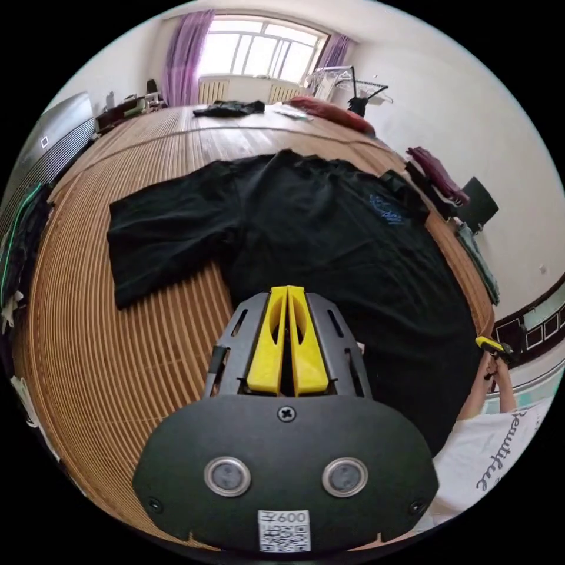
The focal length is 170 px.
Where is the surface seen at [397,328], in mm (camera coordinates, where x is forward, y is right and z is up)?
(254, 201, -75)

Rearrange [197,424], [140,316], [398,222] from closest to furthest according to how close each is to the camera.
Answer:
[197,424], [140,316], [398,222]

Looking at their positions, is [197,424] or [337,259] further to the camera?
[337,259]

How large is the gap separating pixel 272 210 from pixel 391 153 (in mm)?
1085

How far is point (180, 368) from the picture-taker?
0.166 m

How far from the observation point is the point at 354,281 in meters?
0.267

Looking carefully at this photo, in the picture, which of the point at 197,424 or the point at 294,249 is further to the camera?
the point at 294,249

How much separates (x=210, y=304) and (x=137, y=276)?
121mm

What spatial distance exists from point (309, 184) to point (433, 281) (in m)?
0.408

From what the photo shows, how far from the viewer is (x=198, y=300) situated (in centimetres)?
20.8

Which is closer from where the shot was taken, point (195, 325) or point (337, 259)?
point (195, 325)

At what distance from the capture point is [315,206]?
0.320m

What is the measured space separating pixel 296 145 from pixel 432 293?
60.0 centimetres

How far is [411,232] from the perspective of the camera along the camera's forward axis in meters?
0.393

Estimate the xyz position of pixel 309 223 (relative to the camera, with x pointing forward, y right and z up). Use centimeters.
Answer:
(29.6, 4.4, 11.7)

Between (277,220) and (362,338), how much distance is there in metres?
0.240

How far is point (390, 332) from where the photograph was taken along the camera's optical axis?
24.8 cm

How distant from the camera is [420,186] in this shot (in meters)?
0.543

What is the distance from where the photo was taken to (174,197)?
0.244m

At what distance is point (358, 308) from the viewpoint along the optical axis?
24.9cm

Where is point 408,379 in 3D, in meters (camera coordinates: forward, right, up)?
(0.222, 0.222, -0.168)

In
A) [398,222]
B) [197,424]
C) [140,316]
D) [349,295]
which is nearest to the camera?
[197,424]

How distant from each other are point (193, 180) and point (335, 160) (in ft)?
1.452
